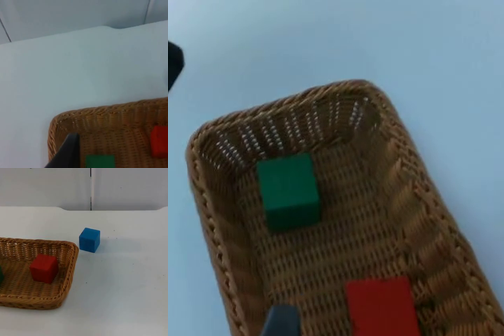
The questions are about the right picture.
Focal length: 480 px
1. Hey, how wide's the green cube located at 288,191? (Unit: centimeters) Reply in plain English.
The green cube located at 288,191 has a width of 4.8 cm.
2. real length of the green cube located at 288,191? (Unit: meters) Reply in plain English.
Measured along its longest side, the green cube located at 288,191 is about 0.068 m.
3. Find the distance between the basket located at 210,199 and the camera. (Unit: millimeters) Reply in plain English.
Relative to the camera, the basket located at 210,199 sits at a depth of 421 mm.
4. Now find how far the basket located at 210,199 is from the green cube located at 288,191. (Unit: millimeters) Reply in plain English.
Measured point to point, the green cube located at 288,191 and the basket located at 210,199 are 69 mm apart.
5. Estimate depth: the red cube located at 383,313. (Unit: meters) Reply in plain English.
Relative to the camera, the red cube located at 383,313 sits at a depth of 0.367 m.
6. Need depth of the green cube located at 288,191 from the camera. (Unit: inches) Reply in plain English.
The distance from the camera to the green cube located at 288,191 is 16.5 in.
